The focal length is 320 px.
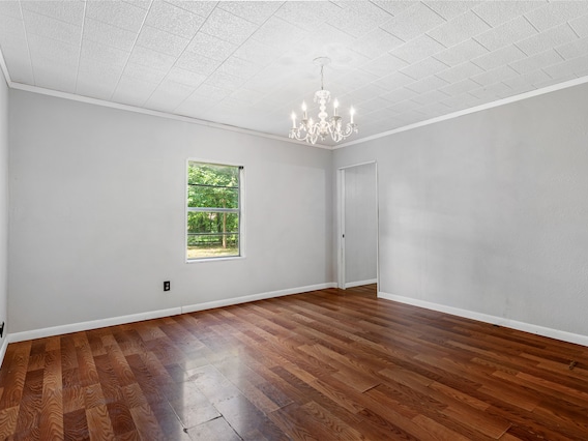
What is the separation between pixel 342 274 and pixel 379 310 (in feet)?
5.07

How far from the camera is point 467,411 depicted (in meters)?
2.00

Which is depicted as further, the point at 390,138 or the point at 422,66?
the point at 390,138

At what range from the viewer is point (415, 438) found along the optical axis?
177 centimetres

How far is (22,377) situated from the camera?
2.60m

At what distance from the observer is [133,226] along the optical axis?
4.03 meters

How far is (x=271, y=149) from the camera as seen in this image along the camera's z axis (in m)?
5.25

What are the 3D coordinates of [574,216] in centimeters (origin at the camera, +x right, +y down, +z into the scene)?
(279, -4, 313)

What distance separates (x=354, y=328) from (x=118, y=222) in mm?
3050

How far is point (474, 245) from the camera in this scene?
3.94 metres

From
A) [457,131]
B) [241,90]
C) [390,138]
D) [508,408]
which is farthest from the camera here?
[390,138]

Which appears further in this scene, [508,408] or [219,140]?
[219,140]

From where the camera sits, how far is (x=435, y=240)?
4364 millimetres

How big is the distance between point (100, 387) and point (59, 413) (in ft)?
1.07

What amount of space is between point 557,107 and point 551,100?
95 mm

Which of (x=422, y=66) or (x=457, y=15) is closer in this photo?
(x=457, y=15)

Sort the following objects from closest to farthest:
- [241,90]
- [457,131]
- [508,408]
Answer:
[508,408], [241,90], [457,131]

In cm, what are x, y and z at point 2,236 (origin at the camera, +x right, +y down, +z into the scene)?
(-263, 15, 301)

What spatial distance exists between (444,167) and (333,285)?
114 inches

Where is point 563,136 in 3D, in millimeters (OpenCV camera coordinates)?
(2746, -858, 3204)

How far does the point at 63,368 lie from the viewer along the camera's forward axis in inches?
109

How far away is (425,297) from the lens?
447 centimetres

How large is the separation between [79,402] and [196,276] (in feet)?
7.57
